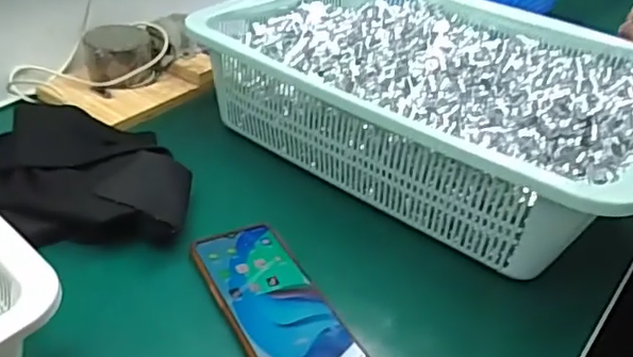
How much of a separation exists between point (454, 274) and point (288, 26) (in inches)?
12.36

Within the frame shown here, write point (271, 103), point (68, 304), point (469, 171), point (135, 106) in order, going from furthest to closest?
1. point (135, 106)
2. point (271, 103)
3. point (469, 171)
4. point (68, 304)

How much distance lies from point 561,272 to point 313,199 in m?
0.228

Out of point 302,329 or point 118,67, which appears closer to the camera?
point 302,329

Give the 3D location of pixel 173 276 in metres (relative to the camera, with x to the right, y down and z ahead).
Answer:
(-0.114, 0.078, 0.460)

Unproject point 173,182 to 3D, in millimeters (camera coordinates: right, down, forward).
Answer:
(-128, 4, 518)

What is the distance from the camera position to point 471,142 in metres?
0.478

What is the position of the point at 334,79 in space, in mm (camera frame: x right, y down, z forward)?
(15, -91, 572)

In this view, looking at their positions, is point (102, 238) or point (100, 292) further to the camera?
point (102, 238)

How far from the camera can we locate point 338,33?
62.8 centimetres

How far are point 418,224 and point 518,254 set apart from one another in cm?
8.7

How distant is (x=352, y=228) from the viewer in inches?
22.92

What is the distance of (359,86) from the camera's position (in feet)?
1.837

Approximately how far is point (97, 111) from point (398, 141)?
0.339 metres

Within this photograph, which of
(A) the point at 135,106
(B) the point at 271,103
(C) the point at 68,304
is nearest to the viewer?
(C) the point at 68,304

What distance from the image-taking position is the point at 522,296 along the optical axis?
507 millimetres

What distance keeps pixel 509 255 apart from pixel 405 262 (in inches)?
3.70

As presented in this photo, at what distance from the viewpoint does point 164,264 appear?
46.9cm

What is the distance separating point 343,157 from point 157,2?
3.528 feet

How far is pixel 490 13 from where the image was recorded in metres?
0.772

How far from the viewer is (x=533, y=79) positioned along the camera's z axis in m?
0.591

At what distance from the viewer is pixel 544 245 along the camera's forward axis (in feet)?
1.638

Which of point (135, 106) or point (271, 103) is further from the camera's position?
point (135, 106)
